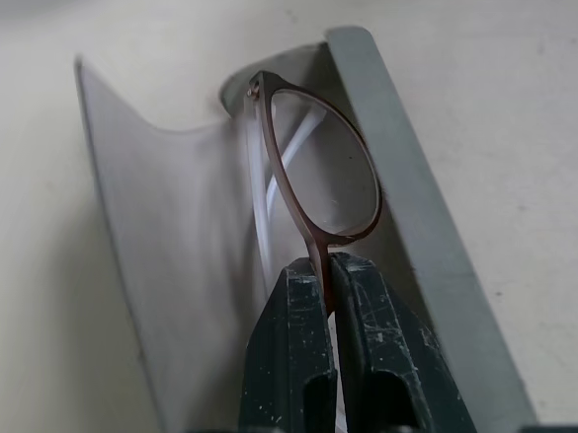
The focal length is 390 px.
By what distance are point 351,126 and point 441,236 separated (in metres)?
0.052

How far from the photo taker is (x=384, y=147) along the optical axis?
12.4cm

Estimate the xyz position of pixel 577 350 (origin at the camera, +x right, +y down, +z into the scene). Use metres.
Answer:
(0.100, 0.047, 0.133)

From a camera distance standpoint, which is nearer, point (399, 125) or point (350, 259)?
point (350, 259)

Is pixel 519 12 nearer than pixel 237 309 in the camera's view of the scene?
No

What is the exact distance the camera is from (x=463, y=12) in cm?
17.2

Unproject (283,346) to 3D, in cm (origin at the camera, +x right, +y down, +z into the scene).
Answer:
(-0.1, 2.2, 6.6)

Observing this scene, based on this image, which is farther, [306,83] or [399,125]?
[306,83]

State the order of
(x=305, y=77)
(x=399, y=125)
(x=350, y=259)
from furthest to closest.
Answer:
(x=305, y=77), (x=399, y=125), (x=350, y=259)

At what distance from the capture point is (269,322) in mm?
71

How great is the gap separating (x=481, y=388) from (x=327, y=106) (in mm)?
101

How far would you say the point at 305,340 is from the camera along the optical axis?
6.6 centimetres

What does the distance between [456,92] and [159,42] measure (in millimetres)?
136

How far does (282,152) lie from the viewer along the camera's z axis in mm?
145

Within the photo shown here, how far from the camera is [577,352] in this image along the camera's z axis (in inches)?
5.23

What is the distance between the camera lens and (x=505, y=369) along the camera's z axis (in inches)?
3.81

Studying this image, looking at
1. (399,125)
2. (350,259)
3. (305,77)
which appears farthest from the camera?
(305,77)

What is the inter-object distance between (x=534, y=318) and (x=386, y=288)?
92 mm

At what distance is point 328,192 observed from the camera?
0.462ft

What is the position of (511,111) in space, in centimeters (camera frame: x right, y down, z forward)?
(9.0, -4.3, 15.8)

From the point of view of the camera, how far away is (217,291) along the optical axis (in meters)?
0.130

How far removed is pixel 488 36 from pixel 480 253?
3.75 inches

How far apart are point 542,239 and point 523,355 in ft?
0.143
